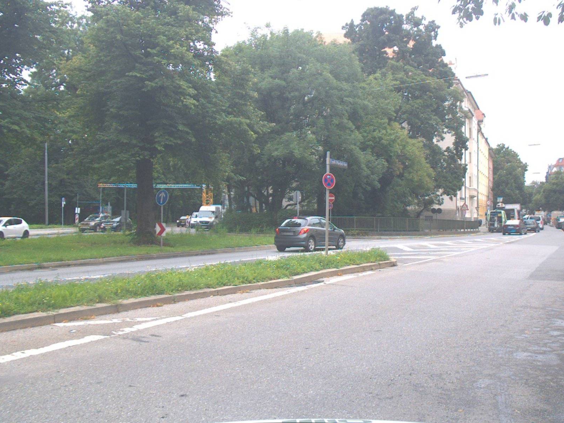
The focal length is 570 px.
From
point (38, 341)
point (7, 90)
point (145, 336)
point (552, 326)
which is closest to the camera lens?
point (38, 341)

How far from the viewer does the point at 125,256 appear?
20625 millimetres

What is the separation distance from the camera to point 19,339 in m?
6.77

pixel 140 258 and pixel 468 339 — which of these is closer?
pixel 468 339

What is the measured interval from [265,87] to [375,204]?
17.8m

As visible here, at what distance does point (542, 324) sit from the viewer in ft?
27.0

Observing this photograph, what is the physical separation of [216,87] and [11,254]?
1211 centimetres

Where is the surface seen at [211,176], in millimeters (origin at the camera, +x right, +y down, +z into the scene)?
(-3247, -1561, 26262)

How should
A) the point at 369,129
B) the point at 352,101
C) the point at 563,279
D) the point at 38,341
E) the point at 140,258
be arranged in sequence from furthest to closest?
the point at 369,129 → the point at 352,101 → the point at 140,258 → the point at 563,279 → the point at 38,341

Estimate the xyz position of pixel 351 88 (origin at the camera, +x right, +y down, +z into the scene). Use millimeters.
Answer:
(4945, -8282, 40098)

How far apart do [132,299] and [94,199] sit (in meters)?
74.8

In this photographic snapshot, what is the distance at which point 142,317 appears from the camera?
27.1 ft

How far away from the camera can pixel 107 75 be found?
22.8 m

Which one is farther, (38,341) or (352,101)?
(352,101)

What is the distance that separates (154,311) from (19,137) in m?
17.8

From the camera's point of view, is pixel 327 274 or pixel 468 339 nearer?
pixel 468 339

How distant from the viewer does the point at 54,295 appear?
8296 mm

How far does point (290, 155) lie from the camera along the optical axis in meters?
38.6

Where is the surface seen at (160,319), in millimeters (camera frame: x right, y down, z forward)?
(-1719, 1467, 8135)

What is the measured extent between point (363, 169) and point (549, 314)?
2958cm

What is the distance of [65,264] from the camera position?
1822cm

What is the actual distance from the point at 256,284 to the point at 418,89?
47.0 meters

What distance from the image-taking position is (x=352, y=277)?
13794 mm
